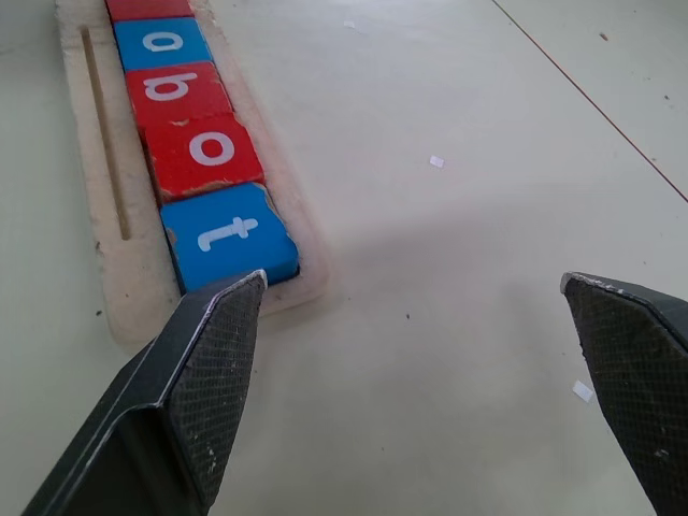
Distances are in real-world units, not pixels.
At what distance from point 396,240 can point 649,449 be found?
0.264 feet

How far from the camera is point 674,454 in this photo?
63 millimetres

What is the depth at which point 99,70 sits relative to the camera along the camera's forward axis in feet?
0.499

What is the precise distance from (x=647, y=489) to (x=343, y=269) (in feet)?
0.269

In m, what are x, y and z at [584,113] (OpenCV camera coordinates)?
(0.106, -0.062, 0.180)

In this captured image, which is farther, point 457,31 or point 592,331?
point 457,31

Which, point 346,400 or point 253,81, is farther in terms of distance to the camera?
point 253,81

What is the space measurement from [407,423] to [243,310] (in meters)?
0.049

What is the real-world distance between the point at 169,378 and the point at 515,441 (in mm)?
85

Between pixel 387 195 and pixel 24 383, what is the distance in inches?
4.38

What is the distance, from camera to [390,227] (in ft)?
0.441

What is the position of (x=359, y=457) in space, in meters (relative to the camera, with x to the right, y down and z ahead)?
(0.005, 0.047, 0.098)

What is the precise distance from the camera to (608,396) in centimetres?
8.1

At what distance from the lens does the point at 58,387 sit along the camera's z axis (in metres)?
0.097

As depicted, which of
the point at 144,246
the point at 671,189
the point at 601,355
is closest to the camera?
the point at 601,355

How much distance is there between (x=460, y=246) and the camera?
13.4 cm

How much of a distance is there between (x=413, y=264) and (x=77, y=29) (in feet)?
0.518

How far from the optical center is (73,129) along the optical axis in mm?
139

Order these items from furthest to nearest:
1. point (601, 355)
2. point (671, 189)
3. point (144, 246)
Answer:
1. point (671, 189)
2. point (144, 246)
3. point (601, 355)

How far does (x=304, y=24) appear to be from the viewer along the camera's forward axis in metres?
0.190

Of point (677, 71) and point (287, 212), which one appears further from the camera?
point (677, 71)

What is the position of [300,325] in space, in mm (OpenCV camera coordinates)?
(-10, 18, 113)

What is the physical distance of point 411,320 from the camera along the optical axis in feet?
0.386
